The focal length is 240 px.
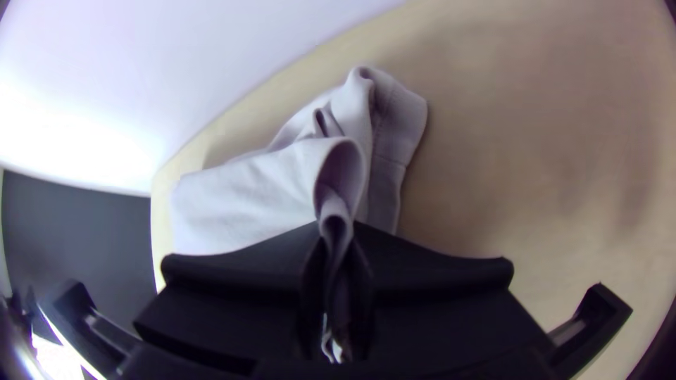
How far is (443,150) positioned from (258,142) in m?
0.15

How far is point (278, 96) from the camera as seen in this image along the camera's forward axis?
189mm

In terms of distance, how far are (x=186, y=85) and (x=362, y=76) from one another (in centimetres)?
22.6

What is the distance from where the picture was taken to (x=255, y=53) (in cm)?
20.4

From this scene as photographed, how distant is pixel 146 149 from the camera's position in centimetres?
40.2

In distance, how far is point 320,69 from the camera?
0.16 m

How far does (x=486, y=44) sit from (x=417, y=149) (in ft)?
0.21

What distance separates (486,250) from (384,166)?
0.06 metres

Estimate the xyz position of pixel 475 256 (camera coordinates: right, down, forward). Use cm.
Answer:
(6.0, 4.1, 8.6)

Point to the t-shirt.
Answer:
(246, 194)

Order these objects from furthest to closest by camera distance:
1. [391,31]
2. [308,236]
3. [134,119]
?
[134,119], [391,31], [308,236]

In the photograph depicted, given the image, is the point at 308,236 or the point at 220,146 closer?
the point at 308,236

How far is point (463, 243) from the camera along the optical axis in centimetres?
9.0

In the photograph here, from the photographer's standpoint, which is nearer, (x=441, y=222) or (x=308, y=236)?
(x=308, y=236)

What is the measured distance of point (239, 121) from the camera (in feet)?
0.74

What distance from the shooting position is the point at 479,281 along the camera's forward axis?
3.6 cm

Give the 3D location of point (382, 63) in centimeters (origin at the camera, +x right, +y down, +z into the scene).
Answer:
(2.6, -5.6, 13.0)

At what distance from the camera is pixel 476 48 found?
0.315ft
